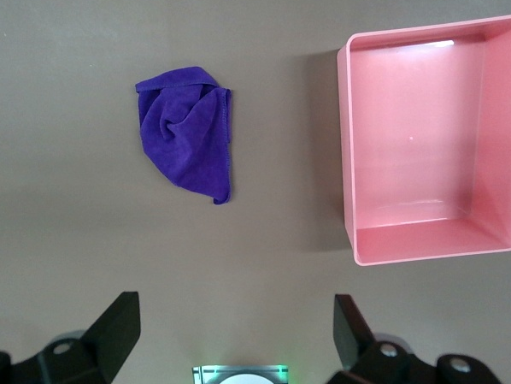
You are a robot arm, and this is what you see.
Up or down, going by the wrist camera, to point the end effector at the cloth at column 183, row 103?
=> up
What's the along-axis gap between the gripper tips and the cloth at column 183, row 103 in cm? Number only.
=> 34
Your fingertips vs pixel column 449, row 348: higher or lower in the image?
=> higher
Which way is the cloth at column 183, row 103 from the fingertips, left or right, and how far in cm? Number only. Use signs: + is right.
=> -10
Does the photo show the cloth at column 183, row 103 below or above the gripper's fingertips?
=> above
